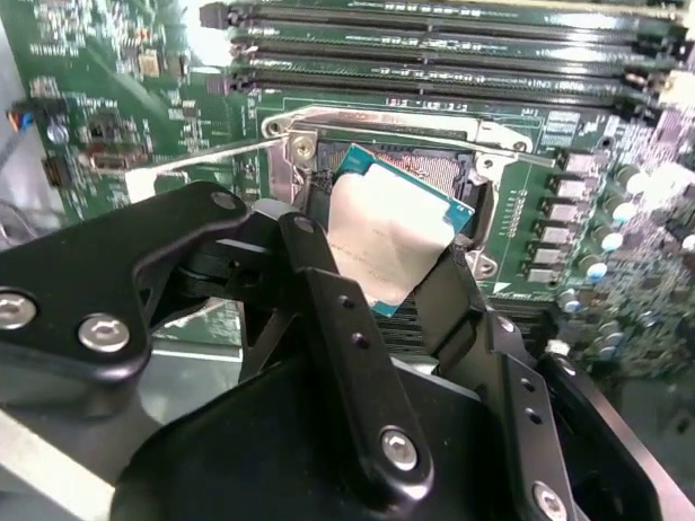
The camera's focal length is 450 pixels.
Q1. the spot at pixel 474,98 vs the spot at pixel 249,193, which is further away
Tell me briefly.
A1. The more distant is the spot at pixel 249,193.

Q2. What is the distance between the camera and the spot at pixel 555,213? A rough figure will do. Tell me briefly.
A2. The depth is 18 centimeters.

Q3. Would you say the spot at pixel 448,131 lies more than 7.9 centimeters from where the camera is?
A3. Yep.

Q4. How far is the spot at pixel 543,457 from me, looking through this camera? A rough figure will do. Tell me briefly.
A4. It's about 8 centimeters away.

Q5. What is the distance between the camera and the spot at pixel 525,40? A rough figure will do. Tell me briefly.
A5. Its depth is about 15 centimeters.

